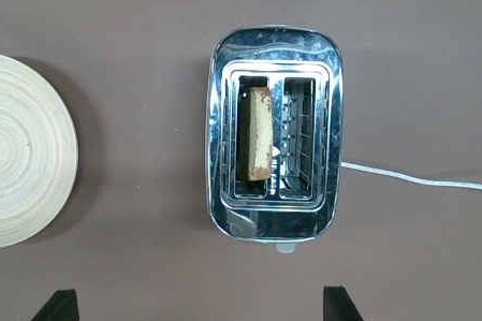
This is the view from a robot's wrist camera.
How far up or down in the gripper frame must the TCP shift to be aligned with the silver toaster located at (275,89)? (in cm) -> Move the gripper 8.6 cm up.
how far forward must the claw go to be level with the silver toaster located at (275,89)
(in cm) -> Still 32.3 cm.
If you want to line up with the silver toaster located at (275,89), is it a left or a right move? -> Pretty sure it's right.
